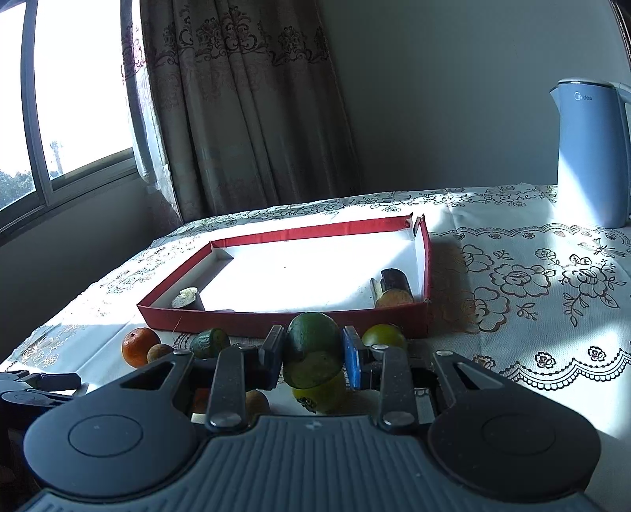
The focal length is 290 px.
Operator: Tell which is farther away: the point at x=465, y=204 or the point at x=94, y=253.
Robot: point at x=94, y=253
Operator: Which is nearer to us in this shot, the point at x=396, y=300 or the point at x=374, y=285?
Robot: point at x=396, y=300
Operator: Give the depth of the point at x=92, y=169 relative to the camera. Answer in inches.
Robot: 29.8
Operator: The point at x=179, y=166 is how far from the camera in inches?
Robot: 31.1
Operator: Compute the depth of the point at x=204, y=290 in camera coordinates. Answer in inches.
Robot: 15.0
